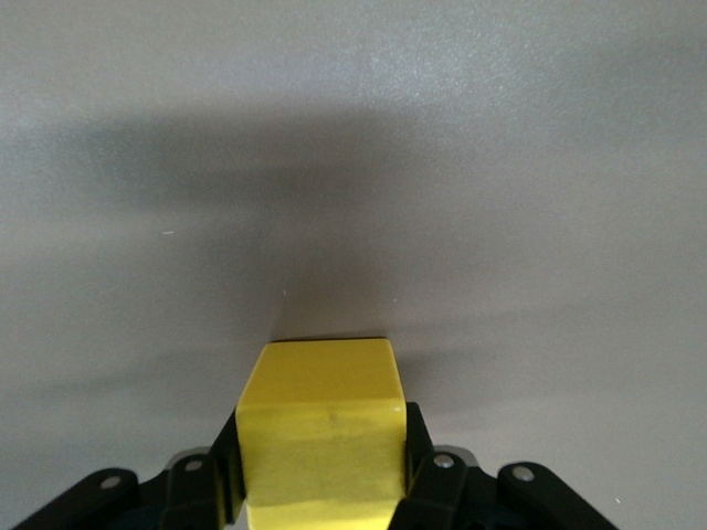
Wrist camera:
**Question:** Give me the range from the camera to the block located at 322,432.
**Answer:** It's 12.3cm away.

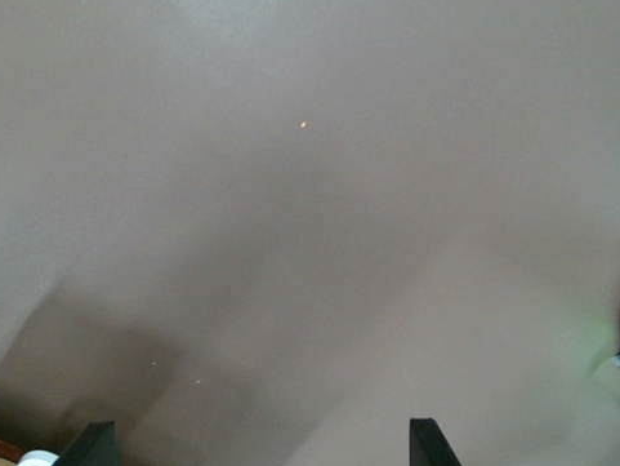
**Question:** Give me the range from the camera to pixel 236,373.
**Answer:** It's 57.3cm away.

